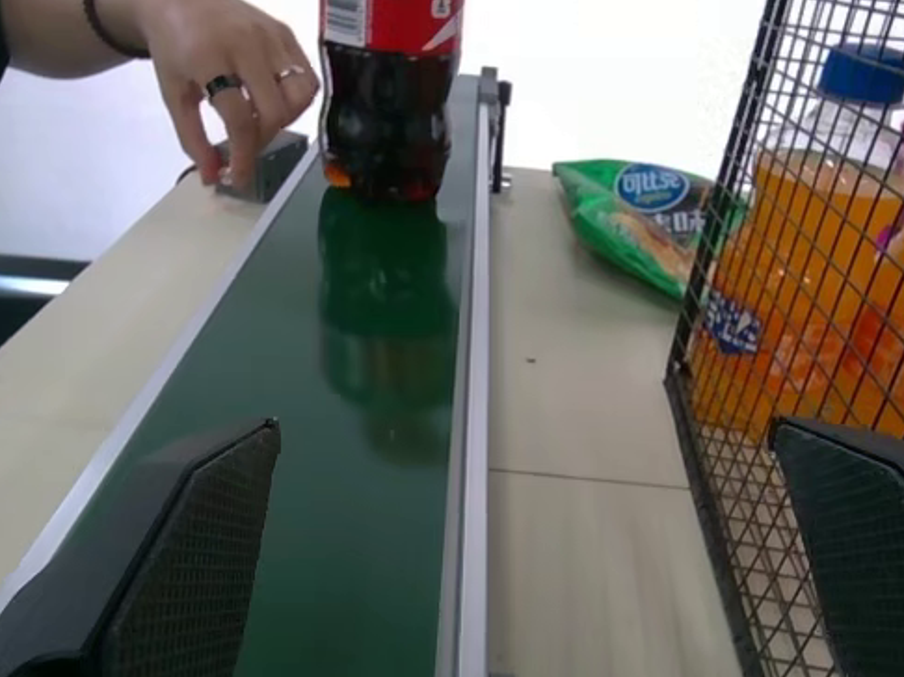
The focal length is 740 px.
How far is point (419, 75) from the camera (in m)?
0.304
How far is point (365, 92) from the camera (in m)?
0.307
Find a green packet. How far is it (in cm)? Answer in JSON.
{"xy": [646, 218], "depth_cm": 47.1}
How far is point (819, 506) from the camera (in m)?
0.092
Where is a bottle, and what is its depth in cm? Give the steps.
Pixel: (395, 58)
Edges: (322, 59), (458, 59)
Apparent size = 458 − 322 = 136 px
Physical size ≈ 5.7 cm
Distance = focal length × physical size / apparent size = 740 × 5.7 / 136 = 31.0 cm
